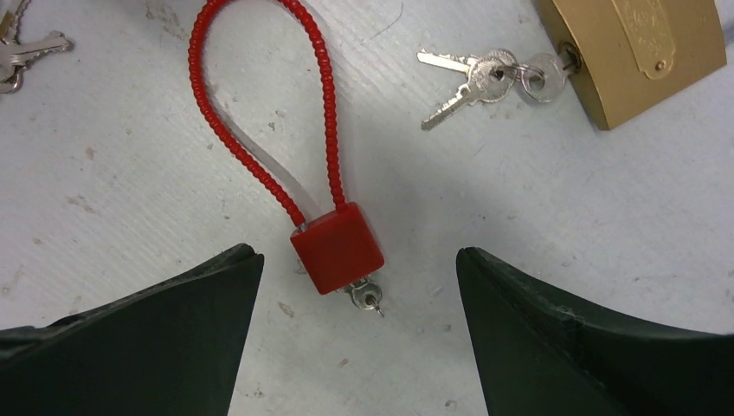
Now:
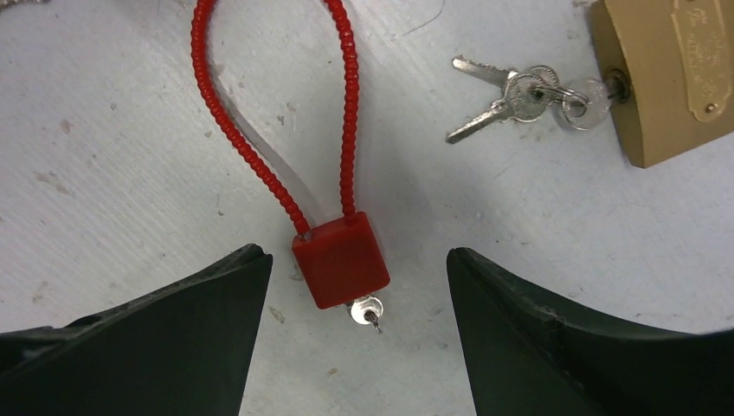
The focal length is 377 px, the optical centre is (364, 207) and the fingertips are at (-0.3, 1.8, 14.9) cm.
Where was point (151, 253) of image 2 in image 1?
[169, 260]
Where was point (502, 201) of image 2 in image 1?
[483, 179]
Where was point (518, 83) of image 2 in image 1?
[479, 67]
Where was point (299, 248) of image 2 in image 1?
[296, 238]
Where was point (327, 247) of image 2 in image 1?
[321, 235]
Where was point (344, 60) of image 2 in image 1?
[318, 65]
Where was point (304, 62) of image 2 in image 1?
[287, 73]
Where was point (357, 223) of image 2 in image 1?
[347, 210]
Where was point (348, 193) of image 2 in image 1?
[336, 184]
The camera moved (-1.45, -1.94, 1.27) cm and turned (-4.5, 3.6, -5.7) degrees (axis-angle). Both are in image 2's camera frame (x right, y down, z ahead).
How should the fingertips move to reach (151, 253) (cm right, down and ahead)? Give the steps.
Match in image 1: (169, 260)
Lens distortion: small
Without the rotation = (169, 260) rotated by (4.5, -3.6, 5.7) degrees = (136, 210)
Disparity in y = 210 − 253 = -43 px
Pixels from centre = 210 − 207 = 3 px
Depth = (focal length × move down − pixels from centre × move ahead) / disparity = (377 × (-1.94) − 3 × 1.27) / (-43) = (-731.38 − 3.81) / (-43) = -735.19 / (-43) = 17.1 cm
Right of the camera = (x − centre x) × depth / focal length = (151 − 364) × 17.1 / 377 = -9.7 cm
Down from the camera = (y − centre y) × depth / focal length = (253 − 207) × 17.1 / 377 = 2.1 cm
From the fingertips = (right, down, depth) − fingertips = (-9.7, 2.1, 17.1) − (-0.3, 1.8, 14.9) = (-9.4, 0.3, 2.2) cm
Between the fingers? no
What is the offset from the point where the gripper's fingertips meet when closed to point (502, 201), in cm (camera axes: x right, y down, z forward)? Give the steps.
Match in image 1: (483, 179)
Lens distortion: small
Without the rotation = (483, 179) rotated by (4.5, -3.6, 5.7) degrees = (462, 161)
Disparity in x = 462 − 502 = -40 px
Pixels from centre = 462 − 364 = 98 px
Depth = (focal length × move right − pixels from centre × move ahead) / disparity = (377 × (-1.45) − 98 × 1.27) / (-40) = (-546.65 − 124.46) / (-40) = -671.11 / (-40) = 16.8 cm
Right of the camera = (x − centre x) × depth / focal length = (502 − 364) × 16.8 / 377 = 6.1 cm
Down from the camera = (y − centre y) × depth / focal length = (201 − 207) × 16.8 / 377 = -0.3 cm
From the fingertips = (right, down, depth) − fingertips = (6.1, -0.3, 16.8) − (-0.3, 1.8, 14.9) = (6.4, -2.1, 1.9) cm
Between the fingers? no
